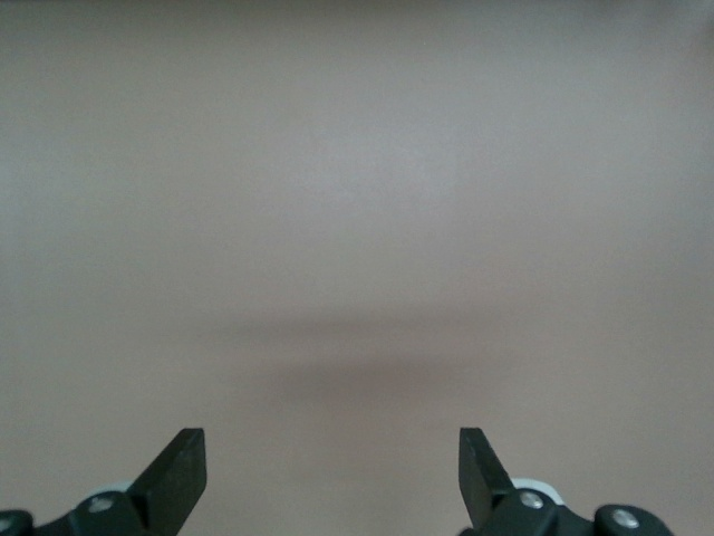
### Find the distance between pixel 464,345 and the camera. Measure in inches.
24.0 inches.

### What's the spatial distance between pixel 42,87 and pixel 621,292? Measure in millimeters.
845 millimeters.

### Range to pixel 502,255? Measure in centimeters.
59.6 centimeters.

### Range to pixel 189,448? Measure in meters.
0.137 meters.

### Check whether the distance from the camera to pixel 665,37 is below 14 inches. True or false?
False.

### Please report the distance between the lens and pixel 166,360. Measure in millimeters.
621 millimeters.

